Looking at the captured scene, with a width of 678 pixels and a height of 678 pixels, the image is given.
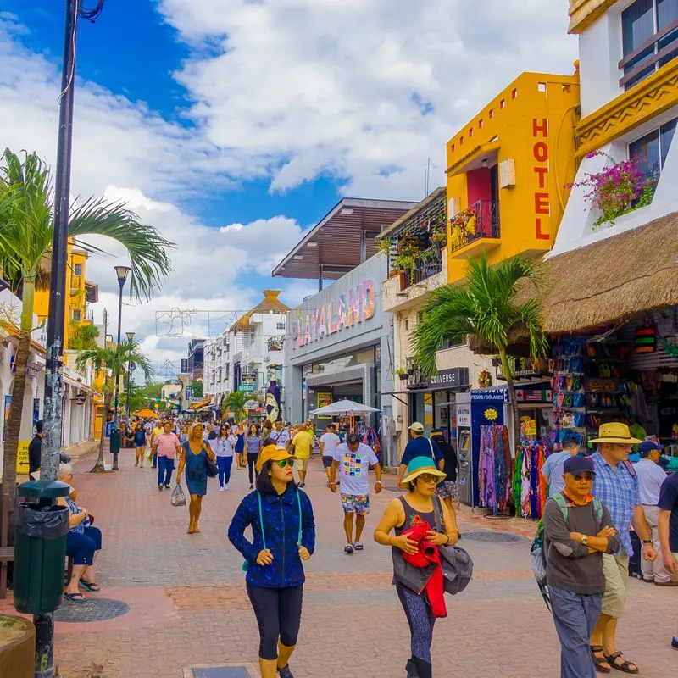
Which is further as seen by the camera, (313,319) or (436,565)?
(313,319)

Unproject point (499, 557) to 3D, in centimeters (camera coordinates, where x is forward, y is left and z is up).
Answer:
(1029, -216, -294)

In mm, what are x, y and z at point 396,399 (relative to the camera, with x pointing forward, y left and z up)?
(25844, -1935, -2050)

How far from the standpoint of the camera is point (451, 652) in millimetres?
6113

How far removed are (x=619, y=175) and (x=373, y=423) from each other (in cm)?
1668

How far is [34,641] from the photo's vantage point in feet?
15.2

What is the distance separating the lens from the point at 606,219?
1396 centimetres

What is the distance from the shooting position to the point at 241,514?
5.15 metres

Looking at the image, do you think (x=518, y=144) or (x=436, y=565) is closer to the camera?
(x=436, y=565)

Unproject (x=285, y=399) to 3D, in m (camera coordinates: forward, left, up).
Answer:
(44.06, 3.10, -3.49)

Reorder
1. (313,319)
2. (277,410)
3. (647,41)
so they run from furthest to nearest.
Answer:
(277,410) → (313,319) → (647,41)

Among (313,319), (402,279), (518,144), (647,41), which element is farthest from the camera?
(313,319)

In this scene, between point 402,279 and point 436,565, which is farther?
point 402,279

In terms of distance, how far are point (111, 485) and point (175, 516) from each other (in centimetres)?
729

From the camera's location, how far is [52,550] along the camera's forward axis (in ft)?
16.5

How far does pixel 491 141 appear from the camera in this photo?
57.8 feet

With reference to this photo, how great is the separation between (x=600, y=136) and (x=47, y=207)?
11.0 meters

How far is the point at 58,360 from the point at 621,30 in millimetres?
12811

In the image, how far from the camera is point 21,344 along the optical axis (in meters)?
8.17

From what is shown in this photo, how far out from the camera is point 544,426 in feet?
49.5

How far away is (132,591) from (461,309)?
7.60 metres

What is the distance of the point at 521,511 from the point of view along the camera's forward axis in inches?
539

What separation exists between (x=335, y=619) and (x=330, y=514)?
306 inches
